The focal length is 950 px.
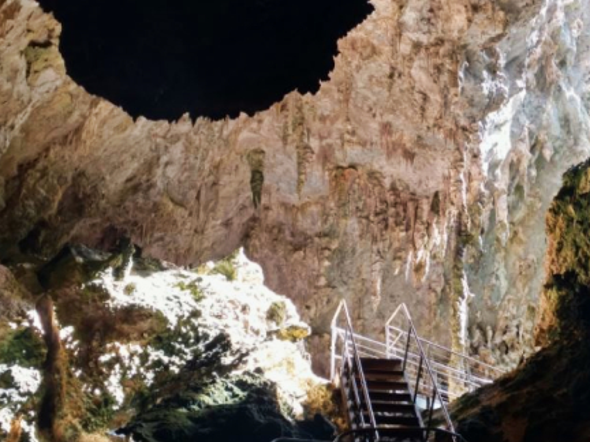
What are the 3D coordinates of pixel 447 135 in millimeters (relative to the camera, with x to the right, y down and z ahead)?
(2837, -1602, 17579)

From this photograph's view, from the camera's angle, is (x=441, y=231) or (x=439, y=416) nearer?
(x=439, y=416)

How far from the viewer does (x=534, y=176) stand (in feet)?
71.1

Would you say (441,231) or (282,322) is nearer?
(282,322)

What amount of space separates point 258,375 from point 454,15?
7514 mm

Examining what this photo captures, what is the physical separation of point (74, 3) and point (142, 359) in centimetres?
834

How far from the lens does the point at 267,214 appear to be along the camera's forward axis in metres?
17.3

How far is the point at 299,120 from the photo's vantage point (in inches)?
683

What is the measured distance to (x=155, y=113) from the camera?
606 centimetres

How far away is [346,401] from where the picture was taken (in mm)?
13016

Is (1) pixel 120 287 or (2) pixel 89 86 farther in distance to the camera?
(1) pixel 120 287

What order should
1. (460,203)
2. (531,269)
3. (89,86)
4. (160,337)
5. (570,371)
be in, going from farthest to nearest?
(531,269) → (460,203) → (160,337) → (570,371) → (89,86)

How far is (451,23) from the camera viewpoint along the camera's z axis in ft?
54.9

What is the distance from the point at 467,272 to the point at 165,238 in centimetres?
695

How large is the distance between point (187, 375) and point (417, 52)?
7328 millimetres

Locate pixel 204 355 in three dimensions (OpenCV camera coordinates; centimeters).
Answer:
(-127, 191, 1370)

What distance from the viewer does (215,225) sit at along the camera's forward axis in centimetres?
1675

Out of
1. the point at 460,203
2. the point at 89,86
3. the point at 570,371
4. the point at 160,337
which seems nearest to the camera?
the point at 89,86

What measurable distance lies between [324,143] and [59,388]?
23.0ft

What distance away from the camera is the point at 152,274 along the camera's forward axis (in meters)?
14.7

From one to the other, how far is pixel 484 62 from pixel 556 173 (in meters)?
5.54

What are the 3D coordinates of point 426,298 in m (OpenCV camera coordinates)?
(2.61, 1.53, 18.61)

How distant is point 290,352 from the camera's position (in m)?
14.1
